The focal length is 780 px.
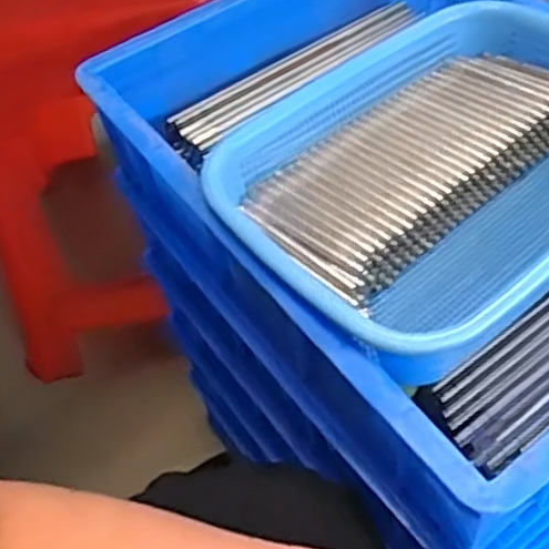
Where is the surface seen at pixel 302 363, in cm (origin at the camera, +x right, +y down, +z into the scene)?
(1.8, 5.4, 48.7)

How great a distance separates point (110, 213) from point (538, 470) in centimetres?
92.2

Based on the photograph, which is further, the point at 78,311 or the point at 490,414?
the point at 78,311

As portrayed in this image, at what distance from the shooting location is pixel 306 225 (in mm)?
472

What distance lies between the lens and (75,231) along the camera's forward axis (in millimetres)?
1178

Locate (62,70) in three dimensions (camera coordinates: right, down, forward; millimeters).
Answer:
(-188, -182, 690)

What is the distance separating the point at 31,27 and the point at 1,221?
0.699 ft

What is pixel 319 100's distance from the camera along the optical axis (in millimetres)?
513

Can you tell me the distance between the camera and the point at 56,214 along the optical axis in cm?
116.6

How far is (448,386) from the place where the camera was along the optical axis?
43.3 centimetres

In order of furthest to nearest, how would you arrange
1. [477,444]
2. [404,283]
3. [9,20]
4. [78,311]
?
[78,311] > [9,20] > [404,283] > [477,444]

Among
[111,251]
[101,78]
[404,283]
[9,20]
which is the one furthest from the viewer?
[111,251]

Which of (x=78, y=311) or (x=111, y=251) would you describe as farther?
(x=111, y=251)

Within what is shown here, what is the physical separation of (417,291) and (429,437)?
0.14 m

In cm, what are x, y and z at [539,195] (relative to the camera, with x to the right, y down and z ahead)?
(18.1, -5.4, 51.6)

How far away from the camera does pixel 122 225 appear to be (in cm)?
118.3

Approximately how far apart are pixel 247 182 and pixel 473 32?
21.2cm

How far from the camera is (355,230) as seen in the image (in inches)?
18.32

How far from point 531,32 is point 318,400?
0.995 feet

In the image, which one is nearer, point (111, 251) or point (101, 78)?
point (101, 78)

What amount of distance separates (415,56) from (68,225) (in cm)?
75.7

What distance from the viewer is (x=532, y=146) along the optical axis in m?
0.52

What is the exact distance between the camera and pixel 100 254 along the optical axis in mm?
1181
